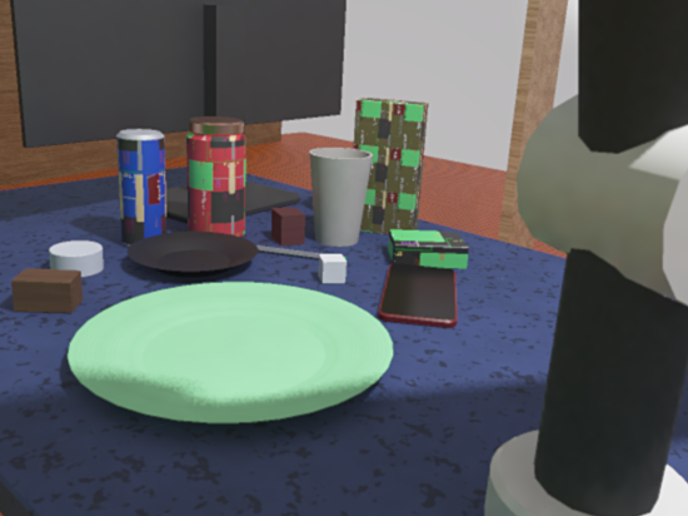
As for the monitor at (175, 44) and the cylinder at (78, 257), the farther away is the monitor.
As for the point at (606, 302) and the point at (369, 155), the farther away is the point at (369, 155).
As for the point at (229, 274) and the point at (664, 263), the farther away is the point at (229, 274).
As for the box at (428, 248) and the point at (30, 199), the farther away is the point at (30, 199).
